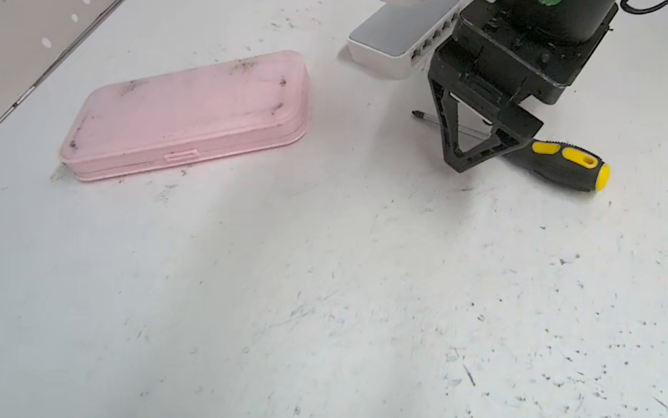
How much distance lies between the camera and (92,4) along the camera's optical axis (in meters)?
0.655

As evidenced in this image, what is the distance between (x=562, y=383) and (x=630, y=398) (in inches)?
1.28

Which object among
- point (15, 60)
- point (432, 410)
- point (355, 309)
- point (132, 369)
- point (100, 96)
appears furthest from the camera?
point (15, 60)

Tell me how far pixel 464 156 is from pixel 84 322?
0.271m

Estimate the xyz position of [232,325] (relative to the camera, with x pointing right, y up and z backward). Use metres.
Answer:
(-0.060, -0.067, -0.321)

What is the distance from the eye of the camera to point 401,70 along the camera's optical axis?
40.8 cm

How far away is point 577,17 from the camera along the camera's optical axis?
217 mm

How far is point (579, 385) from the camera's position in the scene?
237 millimetres

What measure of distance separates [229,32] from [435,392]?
0.417 metres

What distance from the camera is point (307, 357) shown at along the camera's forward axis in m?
0.292

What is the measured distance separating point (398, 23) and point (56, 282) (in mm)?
329

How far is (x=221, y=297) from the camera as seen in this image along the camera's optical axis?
335mm

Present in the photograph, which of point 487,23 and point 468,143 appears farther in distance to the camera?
point 468,143

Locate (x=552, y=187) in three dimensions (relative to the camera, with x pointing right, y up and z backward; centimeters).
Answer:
(14.9, 1.3, -30.7)

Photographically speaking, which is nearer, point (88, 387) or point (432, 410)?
point (432, 410)

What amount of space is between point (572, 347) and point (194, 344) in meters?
0.224

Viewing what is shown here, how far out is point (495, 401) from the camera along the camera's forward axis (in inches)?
9.70

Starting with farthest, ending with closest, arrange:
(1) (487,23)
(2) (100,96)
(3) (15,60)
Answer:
(3) (15,60) → (2) (100,96) → (1) (487,23)

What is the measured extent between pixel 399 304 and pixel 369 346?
2.9cm

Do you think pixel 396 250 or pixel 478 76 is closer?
pixel 478 76

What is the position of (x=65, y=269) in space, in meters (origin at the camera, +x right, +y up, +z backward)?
(-0.190, -0.039, -0.389)

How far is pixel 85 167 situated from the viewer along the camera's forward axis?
423mm

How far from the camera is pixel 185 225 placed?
1.257 feet
